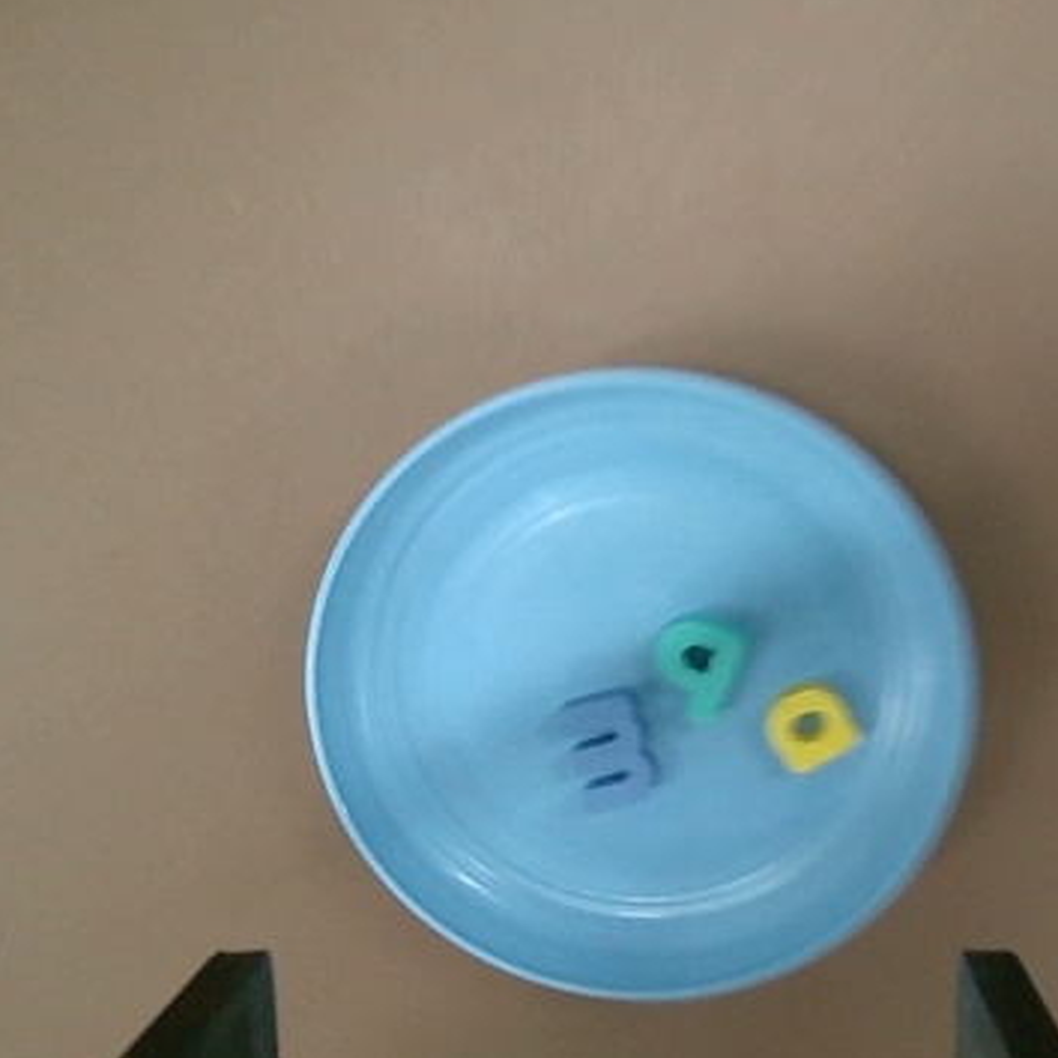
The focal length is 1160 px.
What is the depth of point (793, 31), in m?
0.33
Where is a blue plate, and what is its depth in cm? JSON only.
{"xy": [596, 509], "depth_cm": 35.2}
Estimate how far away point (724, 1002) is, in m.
0.39
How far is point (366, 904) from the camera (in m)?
0.39
